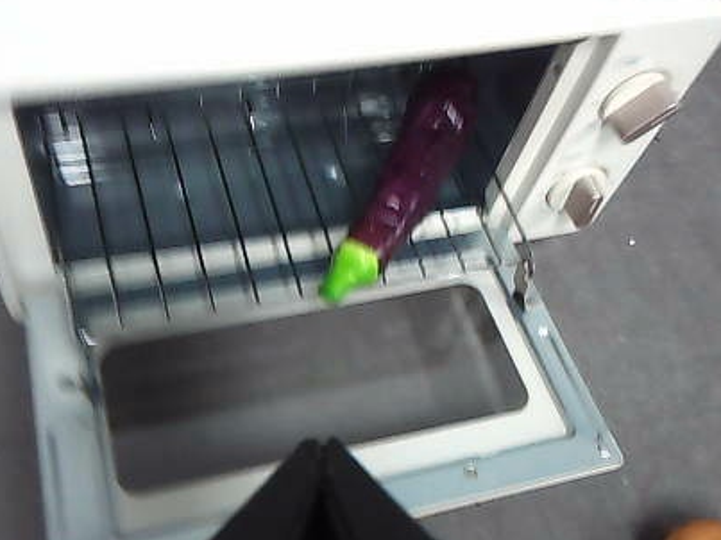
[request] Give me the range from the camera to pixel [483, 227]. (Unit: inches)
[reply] 20.4 in
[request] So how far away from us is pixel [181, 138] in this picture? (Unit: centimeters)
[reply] 49.8 cm
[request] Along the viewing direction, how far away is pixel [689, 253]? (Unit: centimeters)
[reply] 59.3 cm
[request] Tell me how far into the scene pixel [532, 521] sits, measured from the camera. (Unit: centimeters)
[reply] 46.2 cm
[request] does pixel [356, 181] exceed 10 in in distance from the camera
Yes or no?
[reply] yes
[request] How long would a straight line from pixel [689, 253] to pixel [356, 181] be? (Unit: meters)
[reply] 0.257 m
